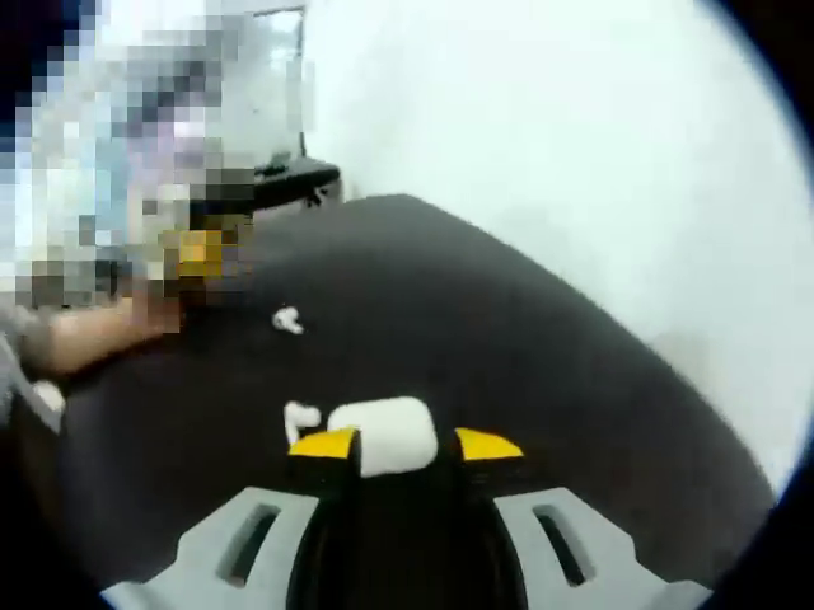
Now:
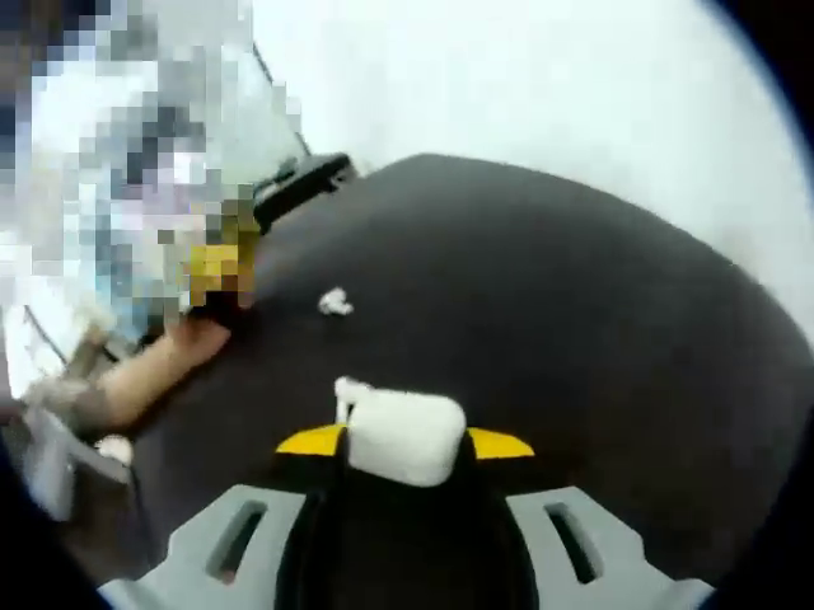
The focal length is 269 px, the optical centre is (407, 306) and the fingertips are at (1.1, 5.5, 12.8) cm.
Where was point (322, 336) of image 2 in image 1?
[271, 349]
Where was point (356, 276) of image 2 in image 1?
[316, 299]
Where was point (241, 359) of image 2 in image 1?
[185, 348]
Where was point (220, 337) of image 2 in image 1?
[176, 318]
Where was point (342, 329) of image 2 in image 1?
[292, 347]
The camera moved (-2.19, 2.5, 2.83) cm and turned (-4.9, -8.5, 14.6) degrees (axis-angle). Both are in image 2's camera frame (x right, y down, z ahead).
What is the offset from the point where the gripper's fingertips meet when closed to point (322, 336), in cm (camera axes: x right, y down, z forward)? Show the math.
Match in image 1: (271, 349)
Lens distortion: too large to triangulate
Depth ≈ 20.0 cm
Right of the camera ≈ -6.6 cm
Down from the camera ≈ 2.3 cm
Offset = (right, down, depth) − fingertips = (-6.6, 2.3, 20.0) − (1.1, 5.5, 12.8) = (-7.7, -3.2, 7.2) cm
Between the fingers? no
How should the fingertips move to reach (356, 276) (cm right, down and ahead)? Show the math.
Match in image 1: (316, 299)
Lens distortion: too large to triangulate
Depth ≈ 24.3 cm
Right of the camera = (x − centre x) × depth / focal length = (356 − 407) × 24.3 / 269 = -4.6 cm
Down from the camera = (y − centre y) × depth / focal length = (276 − 306) × 24.3 / 269 = -2.7 cm
Offset = (right, down, depth) − fingertips = (-4.6, -2.7, 24.3) − (1.1, 5.5, 12.8) = (-5.7, -8.2, 11.5) cm
Between the fingers? no
